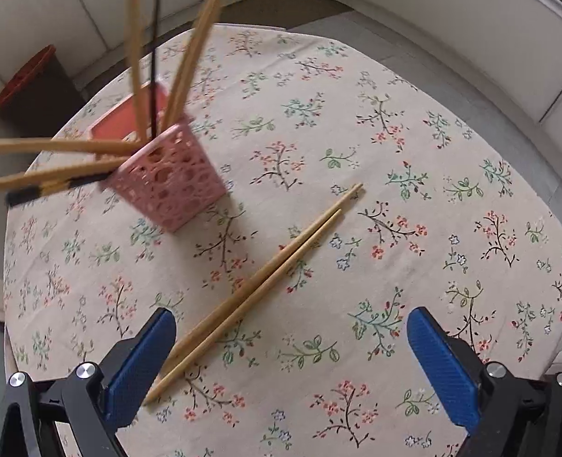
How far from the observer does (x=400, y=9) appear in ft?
2.024

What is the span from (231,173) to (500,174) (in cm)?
28.0

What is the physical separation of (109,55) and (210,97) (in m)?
0.915

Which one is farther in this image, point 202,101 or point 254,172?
point 202,101

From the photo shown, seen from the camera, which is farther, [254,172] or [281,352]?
[254,172]

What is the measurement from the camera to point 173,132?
16.3cm

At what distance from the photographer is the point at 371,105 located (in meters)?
0.278

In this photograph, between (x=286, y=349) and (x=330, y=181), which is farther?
(x=330, y=181)

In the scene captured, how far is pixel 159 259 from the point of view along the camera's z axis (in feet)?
0.792

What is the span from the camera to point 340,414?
0.176 m

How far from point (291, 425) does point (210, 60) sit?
1.398ft

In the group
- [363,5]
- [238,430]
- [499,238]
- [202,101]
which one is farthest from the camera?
[363,5]

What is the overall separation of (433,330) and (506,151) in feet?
2.353

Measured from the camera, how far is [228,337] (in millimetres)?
208

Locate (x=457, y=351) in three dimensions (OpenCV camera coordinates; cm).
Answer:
(5.7, 4.0, 7.3)

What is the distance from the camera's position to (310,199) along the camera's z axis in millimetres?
243

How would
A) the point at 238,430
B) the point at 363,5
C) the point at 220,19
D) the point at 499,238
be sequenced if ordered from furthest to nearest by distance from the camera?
the point at 220,19
the point at 363,5
the point at 499,238
the point at 238,430

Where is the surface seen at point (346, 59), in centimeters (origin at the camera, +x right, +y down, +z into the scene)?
(8.2, -21.7, 31.2)

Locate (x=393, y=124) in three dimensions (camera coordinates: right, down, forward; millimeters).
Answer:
(115, -108, 265)

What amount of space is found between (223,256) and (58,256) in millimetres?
218

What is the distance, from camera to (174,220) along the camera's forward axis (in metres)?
0.237

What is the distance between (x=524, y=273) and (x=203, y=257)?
0.975 ft

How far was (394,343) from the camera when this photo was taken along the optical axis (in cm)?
19.1
